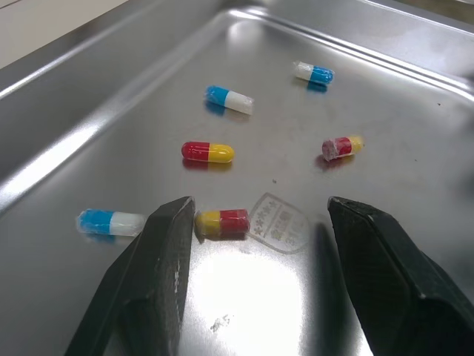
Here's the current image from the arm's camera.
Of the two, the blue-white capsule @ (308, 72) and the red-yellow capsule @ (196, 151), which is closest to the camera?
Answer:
The red-yellow capsule sits closer.
